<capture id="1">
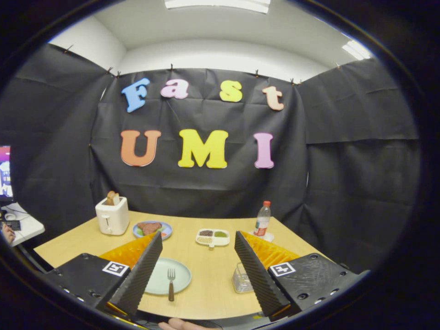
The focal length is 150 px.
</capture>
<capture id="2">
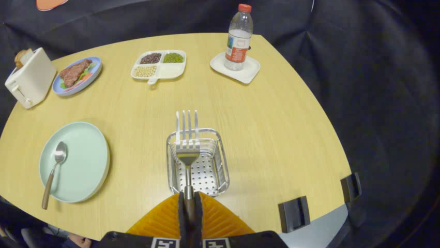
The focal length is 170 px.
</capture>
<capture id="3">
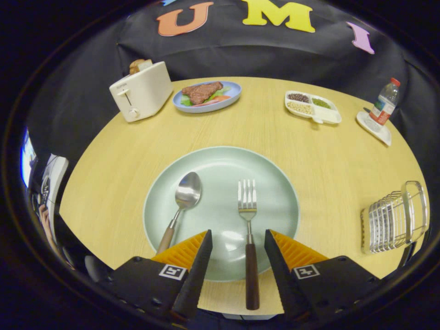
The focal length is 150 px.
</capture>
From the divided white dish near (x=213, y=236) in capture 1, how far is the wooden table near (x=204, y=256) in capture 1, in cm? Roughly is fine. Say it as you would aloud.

sixteen centimetres

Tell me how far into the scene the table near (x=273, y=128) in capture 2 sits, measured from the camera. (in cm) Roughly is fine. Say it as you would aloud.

thirty-seven centimetres

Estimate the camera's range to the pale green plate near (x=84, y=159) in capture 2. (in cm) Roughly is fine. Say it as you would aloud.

twenty-six centimetres

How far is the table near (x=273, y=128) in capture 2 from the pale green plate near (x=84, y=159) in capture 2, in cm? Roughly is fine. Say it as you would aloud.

forty-three centimetres

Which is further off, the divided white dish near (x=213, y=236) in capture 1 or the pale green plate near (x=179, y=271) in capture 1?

the divided white dish

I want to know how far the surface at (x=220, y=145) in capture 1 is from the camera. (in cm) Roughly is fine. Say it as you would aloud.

one hundred seven centimetres

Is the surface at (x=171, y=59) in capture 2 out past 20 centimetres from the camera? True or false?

true

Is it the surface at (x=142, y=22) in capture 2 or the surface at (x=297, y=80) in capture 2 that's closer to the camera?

the surface at (x=297, y=80) in capture 2

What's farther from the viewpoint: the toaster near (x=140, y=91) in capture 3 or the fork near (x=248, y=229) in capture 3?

the toaster

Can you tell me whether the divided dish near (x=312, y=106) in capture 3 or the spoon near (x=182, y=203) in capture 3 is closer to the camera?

the spoon

